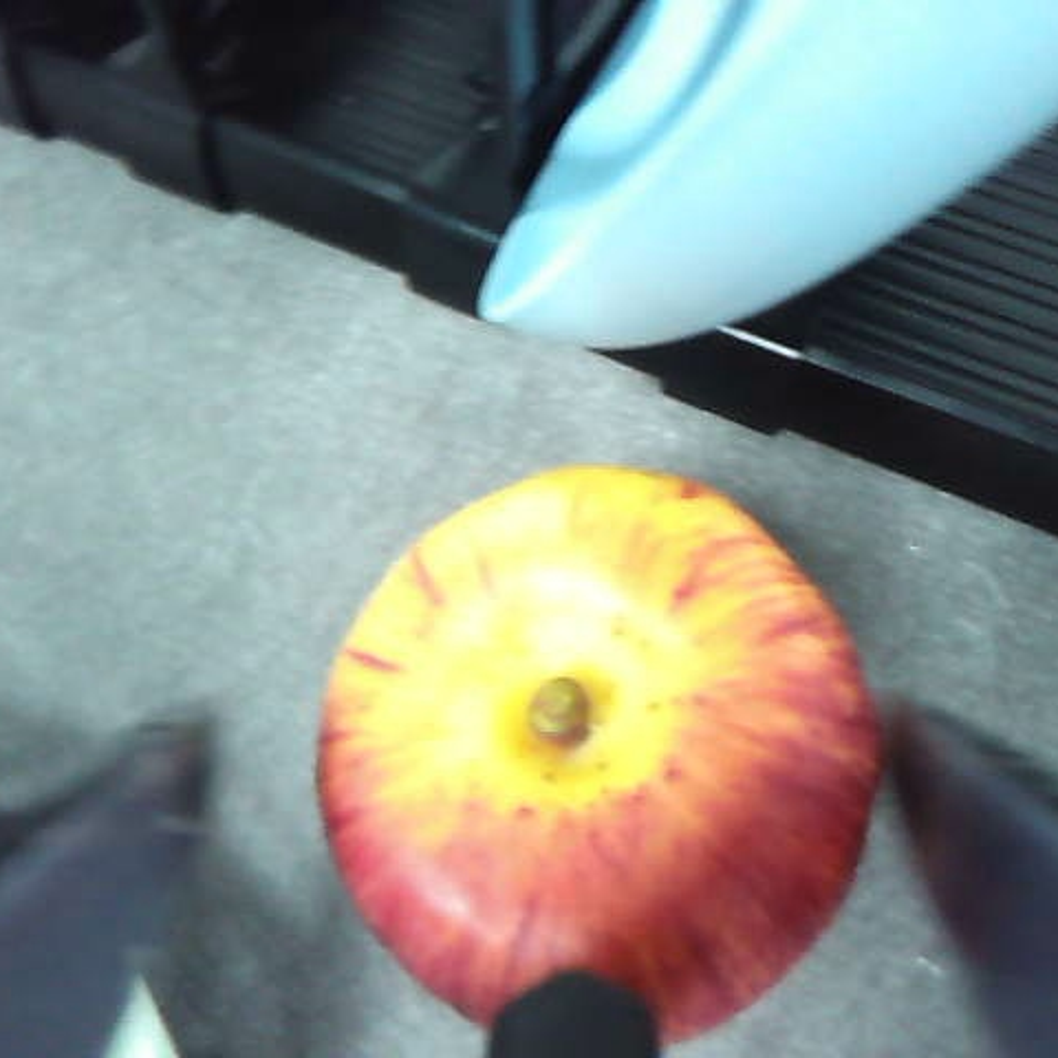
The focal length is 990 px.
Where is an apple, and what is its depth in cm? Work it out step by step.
Pixel: (596, 741)
Edges: (320, 723), (875, 776)
Size in pixels = sqrt((875 - 320)^2 + (776 - 723)^2) = 558 px
True size: about 6.2 cm
Distance from the camera = focal length * true size / size in pixels = 990 * 6.2 / 558 = 11.0 cm
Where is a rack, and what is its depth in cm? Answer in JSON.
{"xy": [1026, 353], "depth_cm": 18.2}
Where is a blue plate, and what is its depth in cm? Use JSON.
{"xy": [805, 157], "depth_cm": 7.5}
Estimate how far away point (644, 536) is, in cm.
11.2
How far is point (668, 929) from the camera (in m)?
0.100
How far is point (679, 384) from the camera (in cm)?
18.6
